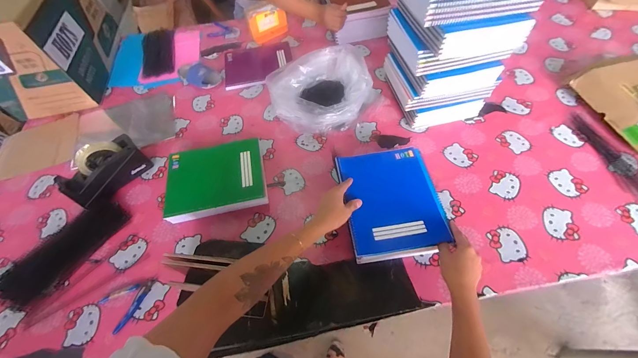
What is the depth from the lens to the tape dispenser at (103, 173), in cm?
71.6
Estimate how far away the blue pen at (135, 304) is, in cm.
59.1
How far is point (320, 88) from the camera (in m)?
0.737
